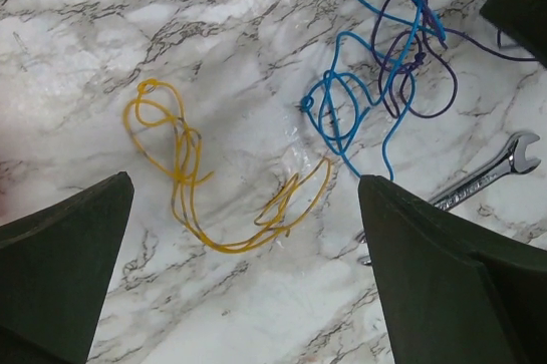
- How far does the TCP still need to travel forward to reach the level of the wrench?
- 7.6 cm
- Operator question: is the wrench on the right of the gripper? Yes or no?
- yes
